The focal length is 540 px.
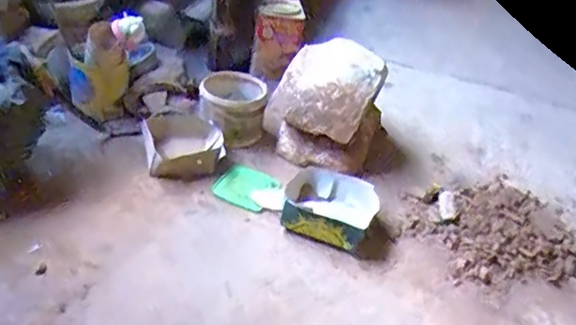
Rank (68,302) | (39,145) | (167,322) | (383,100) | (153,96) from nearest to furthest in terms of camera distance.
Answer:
(68,302) → (167,322) → (39,145) → (153,96) → (383,100)

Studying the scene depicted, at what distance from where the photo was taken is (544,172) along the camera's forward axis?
1.542m

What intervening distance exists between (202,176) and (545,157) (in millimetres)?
1017

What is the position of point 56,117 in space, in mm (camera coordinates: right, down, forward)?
(-550, -106, 1286)

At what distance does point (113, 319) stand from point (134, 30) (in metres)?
0.693

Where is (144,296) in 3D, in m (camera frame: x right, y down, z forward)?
(-0.277, 0.259, 1.047)

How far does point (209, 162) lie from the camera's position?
128.1 cm

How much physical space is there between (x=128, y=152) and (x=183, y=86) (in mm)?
301

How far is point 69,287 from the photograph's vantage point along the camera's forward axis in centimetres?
95.0

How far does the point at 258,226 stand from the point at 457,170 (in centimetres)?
62.1

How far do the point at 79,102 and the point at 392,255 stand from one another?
842 millimetres

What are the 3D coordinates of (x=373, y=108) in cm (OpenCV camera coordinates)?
(24.3, -15.3, 153.0)

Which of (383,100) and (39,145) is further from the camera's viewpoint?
(383,100)

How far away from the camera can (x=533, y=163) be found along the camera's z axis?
5.190 feet

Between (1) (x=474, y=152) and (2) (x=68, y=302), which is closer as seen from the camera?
(2) (x=68, y=302)

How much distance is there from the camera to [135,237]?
3.482 ft

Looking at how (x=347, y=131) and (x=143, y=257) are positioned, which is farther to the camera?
(x=347, y=131)

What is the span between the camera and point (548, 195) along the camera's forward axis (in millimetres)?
1456

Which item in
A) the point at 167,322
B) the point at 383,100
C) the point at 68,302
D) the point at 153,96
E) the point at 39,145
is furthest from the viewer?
the point at 383,100

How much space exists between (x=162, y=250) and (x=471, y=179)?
84.2cm

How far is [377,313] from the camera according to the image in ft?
3.410

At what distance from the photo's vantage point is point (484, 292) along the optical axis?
3.703ft

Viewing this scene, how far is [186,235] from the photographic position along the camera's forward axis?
1.106 meters
